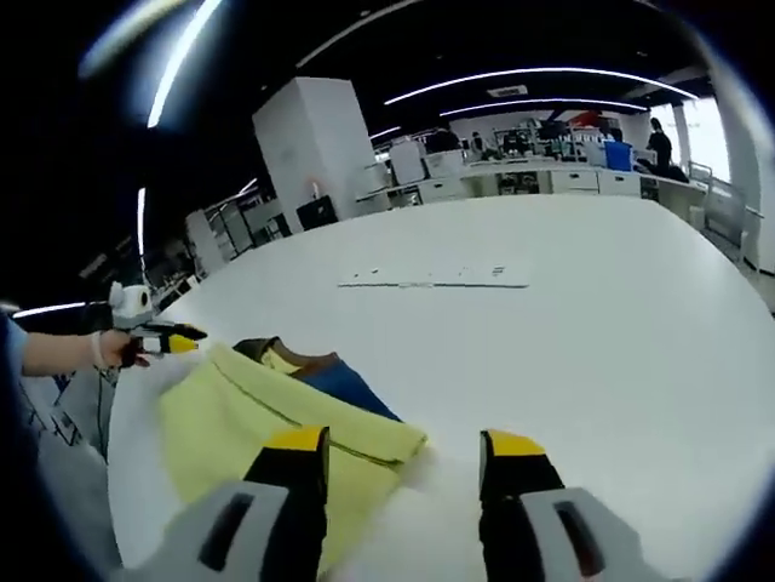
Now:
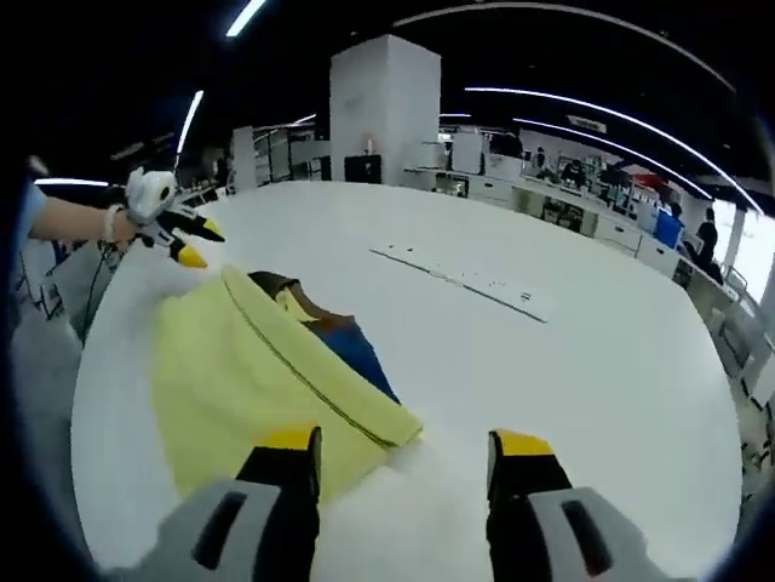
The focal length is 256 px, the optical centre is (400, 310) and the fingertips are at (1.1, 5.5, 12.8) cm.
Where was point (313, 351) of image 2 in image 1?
[301, 396]
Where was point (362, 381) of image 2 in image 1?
[353, 409]
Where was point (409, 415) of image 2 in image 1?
[407, 429]
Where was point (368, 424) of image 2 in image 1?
[367, 449]
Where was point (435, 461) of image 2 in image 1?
[455, 467]
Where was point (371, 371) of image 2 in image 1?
[361, 398]
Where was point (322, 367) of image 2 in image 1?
[313, 409]
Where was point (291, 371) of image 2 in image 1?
[286, 421]
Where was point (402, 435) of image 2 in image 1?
[404, 451]
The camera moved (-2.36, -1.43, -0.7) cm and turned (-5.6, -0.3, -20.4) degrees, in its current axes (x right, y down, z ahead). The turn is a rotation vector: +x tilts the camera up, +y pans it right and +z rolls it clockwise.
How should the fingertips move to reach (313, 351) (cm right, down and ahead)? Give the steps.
Same point in image 1: (301, 396)
Lens distortion: too large to triangulate
Estimated depth: about 21.5 cm
Right of the camera: about -7.7 cm
Down from the camera: about 3.5 cm
From the fingertips = (right, down, depth) - fingertips = (-7.7, 3.5, 21.5) - (1.1, 5.5, 12.8) = (-8.8, -2.0, 8.7) cm
Between the fingers? no
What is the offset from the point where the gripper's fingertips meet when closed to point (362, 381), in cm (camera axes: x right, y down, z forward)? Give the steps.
Same point in image 1: (353, 409)
Lens distortion: too large to triangulate
Estimated depth: about 19.0 cm
Right of the camera: about -2.9 cm
Down from the camera: about 5.4 cm
From the fingertips = (right, down, depth) - fingertips = (-2.9, 5.4, 19.0) - (1.1, 5.5, 12.8) = (-4.0, -0.1, 6.2) cm
Between the fingers? no
